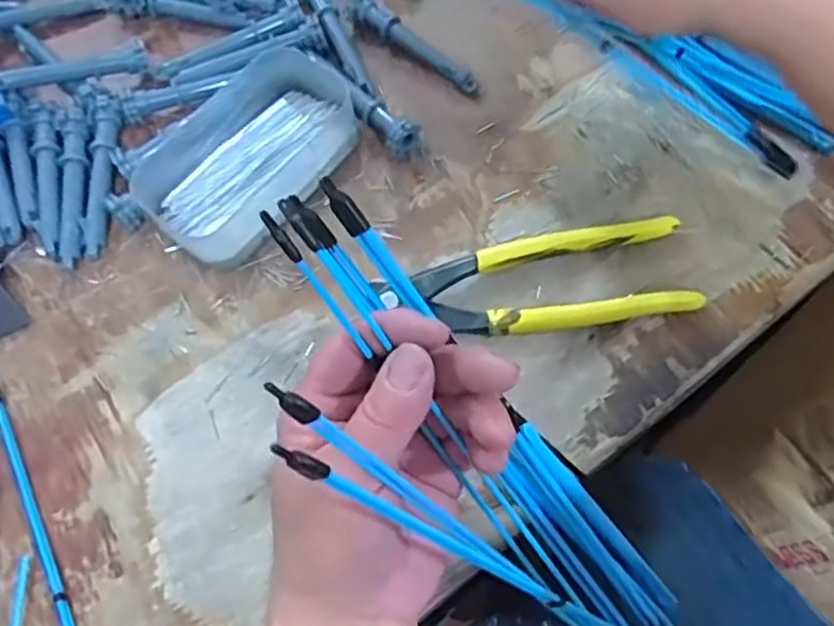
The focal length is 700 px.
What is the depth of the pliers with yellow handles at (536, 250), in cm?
34.9
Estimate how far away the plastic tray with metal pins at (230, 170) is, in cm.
37.7
